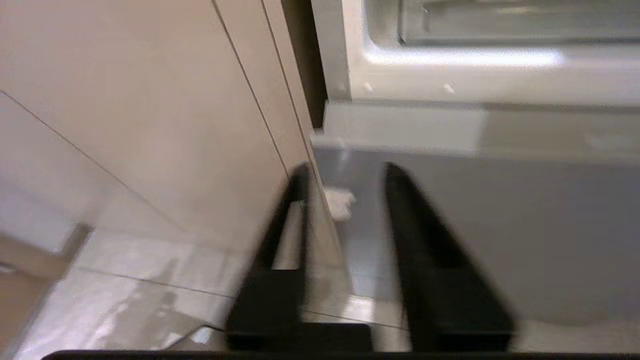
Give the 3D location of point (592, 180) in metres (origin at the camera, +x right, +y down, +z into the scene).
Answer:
(0.231, 0.001, 0.270)

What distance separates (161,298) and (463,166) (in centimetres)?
112.4

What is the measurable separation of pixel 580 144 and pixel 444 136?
10.6cm

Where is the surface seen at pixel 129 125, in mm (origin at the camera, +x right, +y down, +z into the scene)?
(-263, -75, 437)

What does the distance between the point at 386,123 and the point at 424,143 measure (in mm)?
41

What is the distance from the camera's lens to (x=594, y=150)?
10.10 inches

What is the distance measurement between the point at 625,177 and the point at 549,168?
56 mm

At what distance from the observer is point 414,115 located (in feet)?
1.004

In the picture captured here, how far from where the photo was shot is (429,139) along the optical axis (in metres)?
0.296

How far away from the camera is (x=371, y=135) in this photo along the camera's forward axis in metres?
0.312

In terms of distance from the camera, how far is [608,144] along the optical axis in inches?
10.09

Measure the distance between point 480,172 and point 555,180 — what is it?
6.2 cm

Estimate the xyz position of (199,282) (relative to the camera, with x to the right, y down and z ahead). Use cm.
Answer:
(-41.7, 34.9, 108.8)

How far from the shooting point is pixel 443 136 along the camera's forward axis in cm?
29.4

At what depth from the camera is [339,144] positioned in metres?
0.320

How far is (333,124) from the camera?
0.330 metres

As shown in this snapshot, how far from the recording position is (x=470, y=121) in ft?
0.956
